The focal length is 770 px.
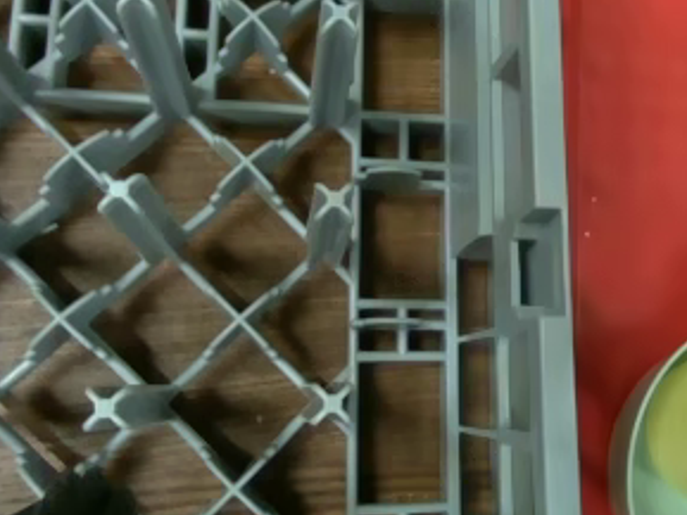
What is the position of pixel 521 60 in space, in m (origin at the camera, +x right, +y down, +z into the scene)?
(0.051, -0.057, 0.217)

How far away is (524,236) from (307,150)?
10.6cm

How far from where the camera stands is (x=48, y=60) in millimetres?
285

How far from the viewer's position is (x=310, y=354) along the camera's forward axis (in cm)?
28.8

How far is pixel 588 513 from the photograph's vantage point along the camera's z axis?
0.933ft

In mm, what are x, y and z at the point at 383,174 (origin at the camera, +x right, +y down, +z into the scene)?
(15, -30, 281)

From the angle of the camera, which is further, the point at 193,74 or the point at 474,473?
the point at 193,74

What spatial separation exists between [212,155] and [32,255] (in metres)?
0.068

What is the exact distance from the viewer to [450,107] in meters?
0.292

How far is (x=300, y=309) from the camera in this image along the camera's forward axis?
0.290 meters

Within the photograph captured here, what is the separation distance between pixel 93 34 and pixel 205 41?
3.7 cm

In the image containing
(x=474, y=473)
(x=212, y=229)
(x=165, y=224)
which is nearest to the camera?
(x=165, y=224)

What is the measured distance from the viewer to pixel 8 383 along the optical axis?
269 millimetres

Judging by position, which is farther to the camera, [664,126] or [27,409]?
[664,126]

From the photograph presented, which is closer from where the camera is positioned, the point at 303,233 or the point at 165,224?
the point at 165,224

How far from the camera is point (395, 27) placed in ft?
1.030

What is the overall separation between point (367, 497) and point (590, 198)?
146mm

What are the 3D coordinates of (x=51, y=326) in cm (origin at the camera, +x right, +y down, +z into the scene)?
(-9.1, 2.2, 27.0)

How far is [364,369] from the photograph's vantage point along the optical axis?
0.286 metres

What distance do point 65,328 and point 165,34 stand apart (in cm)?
10.7

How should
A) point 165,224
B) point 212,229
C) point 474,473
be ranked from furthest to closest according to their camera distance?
point 212,229 > point 474,473 > point 165,224

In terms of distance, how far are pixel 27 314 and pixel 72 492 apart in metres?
0.205

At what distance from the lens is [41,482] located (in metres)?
0.267
